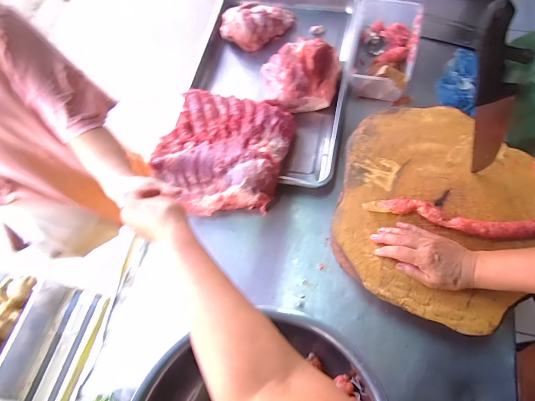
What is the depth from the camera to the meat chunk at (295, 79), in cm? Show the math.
Opposite edges: (260, 71), (339, 71)
Physical size parallel to the image plane ~ 18.9 cm
Size in the image = 339 - 260 = 79 px
Focal length ~ 310 px
Depth = focal length * physical size / size in the image = 310 * 18.9 / 79 = 74.2 cm
